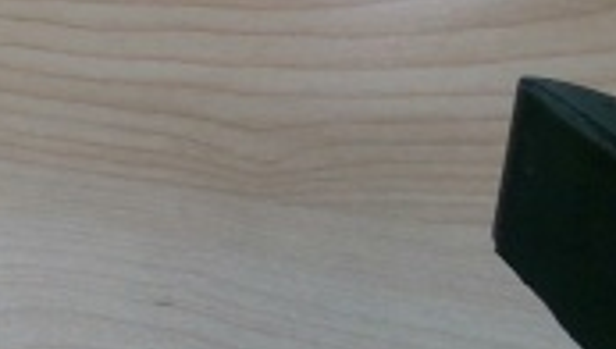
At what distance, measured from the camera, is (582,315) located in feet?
0.305

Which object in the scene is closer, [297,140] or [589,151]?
[589,151]

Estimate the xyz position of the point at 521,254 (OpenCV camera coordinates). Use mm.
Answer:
(24, 9, 101)

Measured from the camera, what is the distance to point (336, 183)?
0.577 ft

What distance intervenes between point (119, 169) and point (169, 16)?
4.9 cm

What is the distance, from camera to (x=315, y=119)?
7.27 inches

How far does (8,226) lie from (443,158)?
97 millimetres

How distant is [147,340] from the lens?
0.154 metres

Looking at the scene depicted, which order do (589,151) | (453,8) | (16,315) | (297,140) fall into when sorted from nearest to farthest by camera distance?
(589,151)
(16,315)
(297,140)
(453,8)

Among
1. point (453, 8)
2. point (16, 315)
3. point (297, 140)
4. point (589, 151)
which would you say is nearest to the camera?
point (589, 151)

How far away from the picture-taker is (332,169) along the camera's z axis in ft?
0.583

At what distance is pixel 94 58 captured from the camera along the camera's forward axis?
0.625 ft

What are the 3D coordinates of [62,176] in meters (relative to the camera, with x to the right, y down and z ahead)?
(-0.056, 0.001, 0.172)

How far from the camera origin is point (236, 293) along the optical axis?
16.1cm

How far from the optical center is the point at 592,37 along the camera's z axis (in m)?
0.202

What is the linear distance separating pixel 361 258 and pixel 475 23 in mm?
72

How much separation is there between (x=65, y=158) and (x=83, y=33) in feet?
0.128

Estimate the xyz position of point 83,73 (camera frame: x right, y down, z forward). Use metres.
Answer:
(-0.056, -0.025, 0.188)

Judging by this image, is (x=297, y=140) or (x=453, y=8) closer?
(x=297, y=140)

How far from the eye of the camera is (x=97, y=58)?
0.191m

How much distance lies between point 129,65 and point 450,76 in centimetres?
7.7

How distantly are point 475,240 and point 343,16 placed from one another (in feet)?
0.218

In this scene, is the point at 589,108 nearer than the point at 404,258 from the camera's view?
Yes
